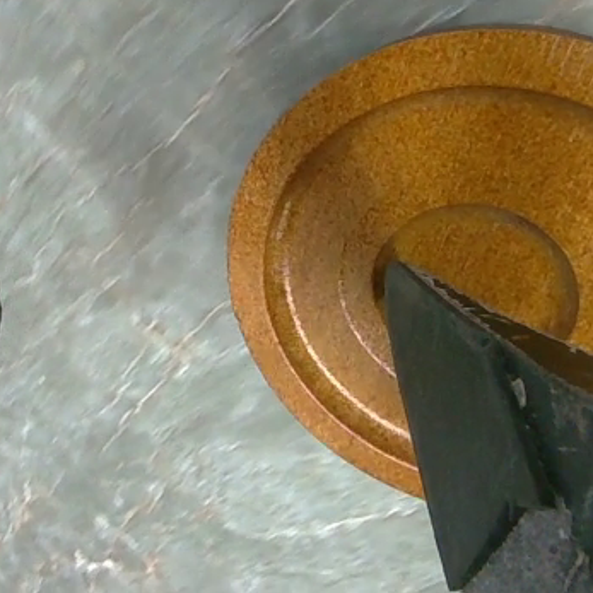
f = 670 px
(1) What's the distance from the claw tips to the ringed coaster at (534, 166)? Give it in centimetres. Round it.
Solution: 7
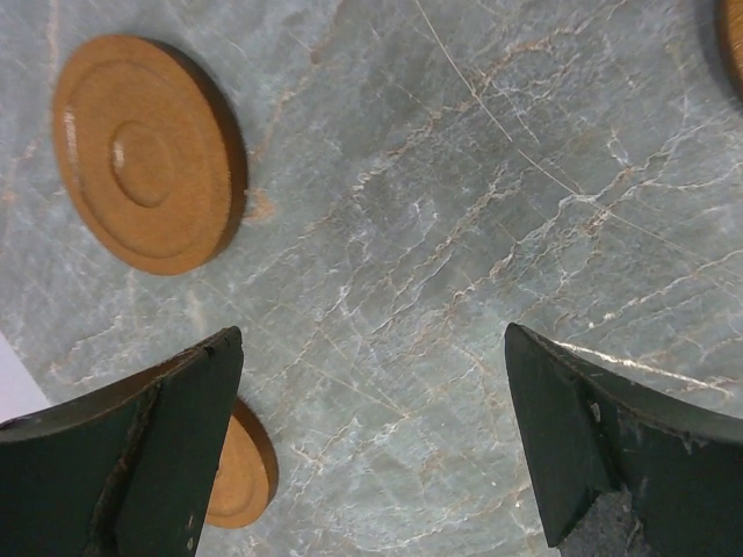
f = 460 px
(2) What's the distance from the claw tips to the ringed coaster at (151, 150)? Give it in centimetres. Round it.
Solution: 14
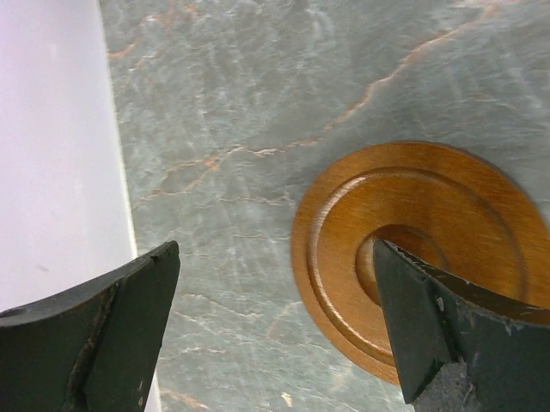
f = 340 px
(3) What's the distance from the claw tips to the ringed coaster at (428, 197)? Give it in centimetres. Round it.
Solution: 7
